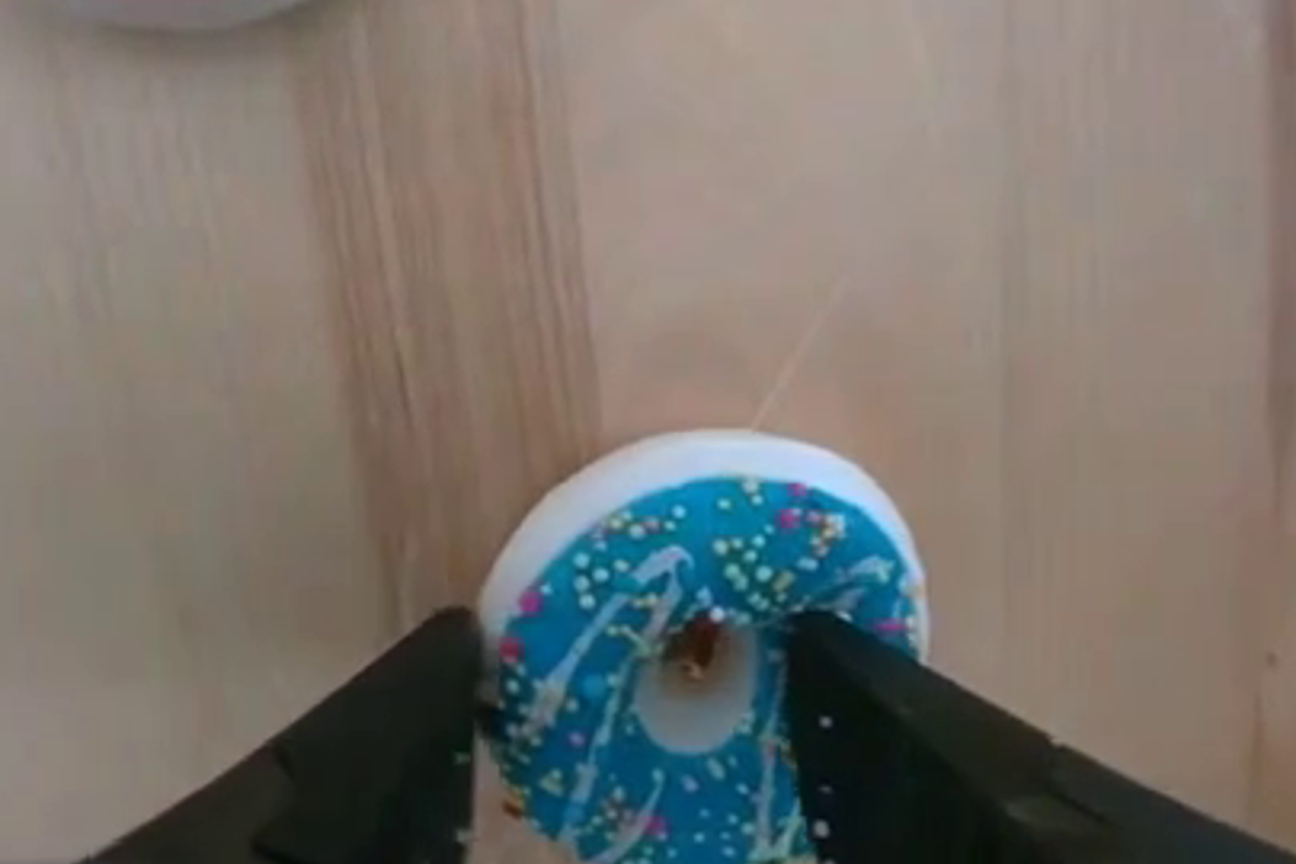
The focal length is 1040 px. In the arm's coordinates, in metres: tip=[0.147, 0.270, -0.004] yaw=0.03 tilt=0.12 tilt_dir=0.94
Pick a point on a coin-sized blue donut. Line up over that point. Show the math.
Coin-sized blue donut: pixel (702, 673)
Spot straight below the gripper: (651, 668)
Error right in the image ≈ 0.004 m
Error up in the image ≈ 0.002 m
Image right, in the arm's axes = (cos(yaw), sin(yaw)) = (cos(0.03), sin(0.03)) = (1.000, 0.030)
Image up, in the arm's axes = (-sin(yaw), cos(yaw)) = (-0.030, 1.000)
Move = error right × image right + error up × image up = 0.004 × (1.000, 0.030) + 0.002 × (-0.030, 1.000) = (0.004, 0.002) m
Goal = tip + move = (0.147, 0.270) + (0.004, 0.002) = (0.151, 0.272) m
Length of the move = √(0.004² + 0.002²) = 0.004 m
Lined up before the move (within 0.02 m)? 0.004 < 0.02, so yes
